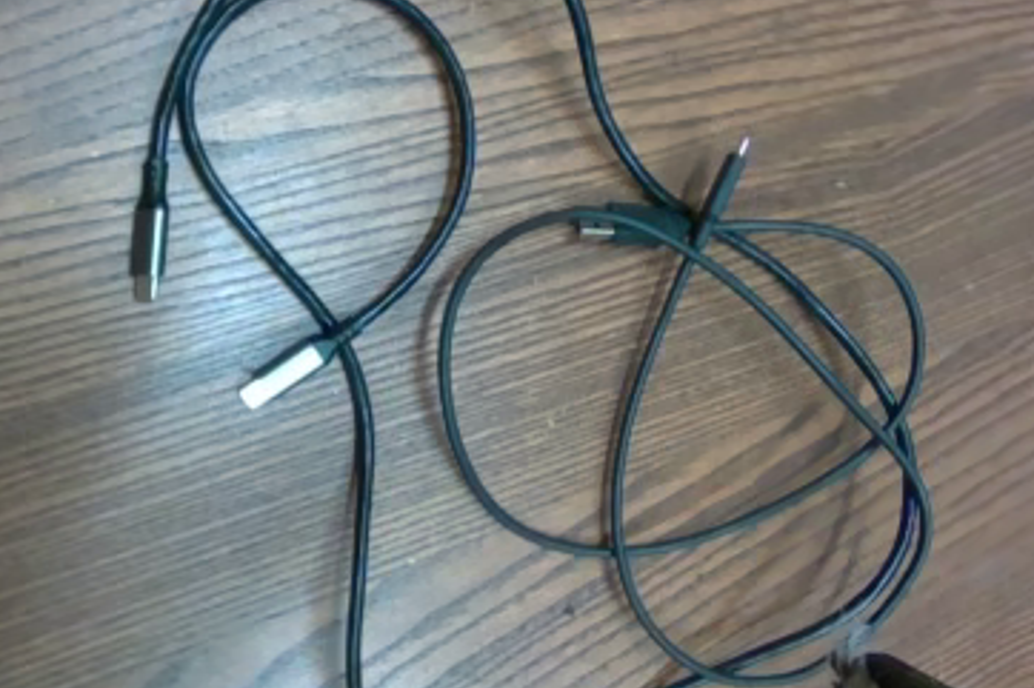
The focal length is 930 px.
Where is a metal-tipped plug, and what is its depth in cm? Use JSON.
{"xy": [307, 358], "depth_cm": 29.8}
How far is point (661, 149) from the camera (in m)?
0.339
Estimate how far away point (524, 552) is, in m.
0.331
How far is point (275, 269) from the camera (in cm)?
30.0
